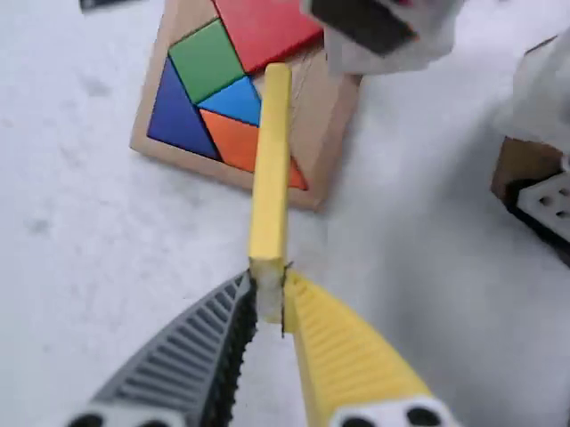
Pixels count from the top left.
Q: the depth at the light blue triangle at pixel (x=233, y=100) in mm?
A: Approximately 232 mm
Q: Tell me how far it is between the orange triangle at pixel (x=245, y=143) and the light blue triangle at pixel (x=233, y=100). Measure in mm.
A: Approximately 25 mm
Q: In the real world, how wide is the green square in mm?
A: Approximately 36 mm
